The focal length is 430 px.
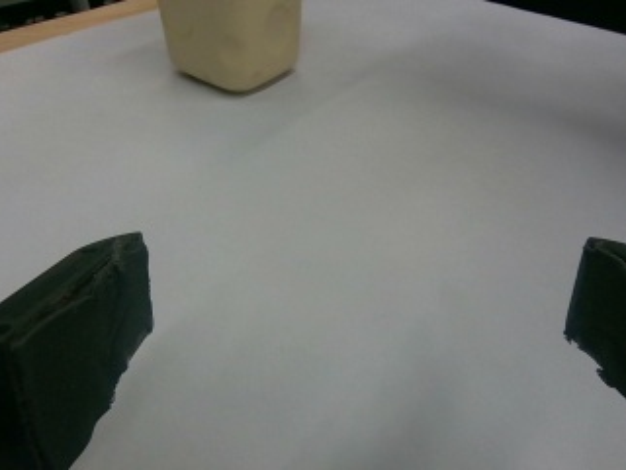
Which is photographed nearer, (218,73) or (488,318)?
(488,318)

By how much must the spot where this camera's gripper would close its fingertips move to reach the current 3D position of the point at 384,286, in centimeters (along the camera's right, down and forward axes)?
(2.2, 1.6, 8.3)

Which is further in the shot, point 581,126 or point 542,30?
point 542,30

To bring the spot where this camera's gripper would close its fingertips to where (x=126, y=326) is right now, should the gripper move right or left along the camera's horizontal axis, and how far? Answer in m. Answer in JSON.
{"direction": "left", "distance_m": 0.046}

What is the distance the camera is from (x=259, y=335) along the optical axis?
17.5cm

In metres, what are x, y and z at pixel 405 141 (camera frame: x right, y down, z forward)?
(0.063, -0.062, 0.285)

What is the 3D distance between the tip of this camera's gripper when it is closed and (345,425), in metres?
0.07

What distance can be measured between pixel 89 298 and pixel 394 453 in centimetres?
11.9

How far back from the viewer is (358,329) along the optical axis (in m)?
0.18

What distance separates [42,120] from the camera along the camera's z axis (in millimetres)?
277

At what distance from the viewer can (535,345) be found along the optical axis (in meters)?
0.18

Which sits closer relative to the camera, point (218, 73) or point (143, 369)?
point (143, 369)

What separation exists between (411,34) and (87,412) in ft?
1.47

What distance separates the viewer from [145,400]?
0.15m

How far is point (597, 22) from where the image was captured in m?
0.50

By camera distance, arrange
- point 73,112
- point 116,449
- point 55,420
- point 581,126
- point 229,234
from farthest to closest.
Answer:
point 581,126, point 73,112, point 229,234, point 116,449, point 55,420

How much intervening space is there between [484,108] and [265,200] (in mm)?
199

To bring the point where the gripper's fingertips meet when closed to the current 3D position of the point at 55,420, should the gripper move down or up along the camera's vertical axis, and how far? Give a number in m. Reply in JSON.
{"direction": "down", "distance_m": 0.020}

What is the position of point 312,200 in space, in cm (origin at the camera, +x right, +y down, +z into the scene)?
(0.0, -1.9, 23.7)

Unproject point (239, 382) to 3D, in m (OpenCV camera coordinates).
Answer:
(-0.028, 0.056, 0.160)

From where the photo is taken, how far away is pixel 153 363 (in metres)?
0.16

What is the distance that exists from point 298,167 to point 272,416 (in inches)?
5.89

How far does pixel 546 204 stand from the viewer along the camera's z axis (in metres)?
0.25

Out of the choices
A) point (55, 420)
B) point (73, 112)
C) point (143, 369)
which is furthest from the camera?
point (73, 112)

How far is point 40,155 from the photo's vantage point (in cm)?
25.0

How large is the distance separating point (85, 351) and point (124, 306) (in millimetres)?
12
